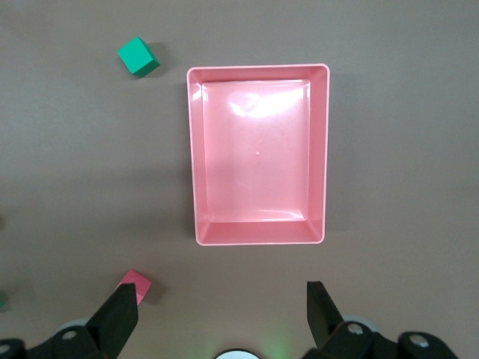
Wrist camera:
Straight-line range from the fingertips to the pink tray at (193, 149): 15.3 in.
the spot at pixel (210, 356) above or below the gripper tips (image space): Below.
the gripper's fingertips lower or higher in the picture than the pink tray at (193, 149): Lower.
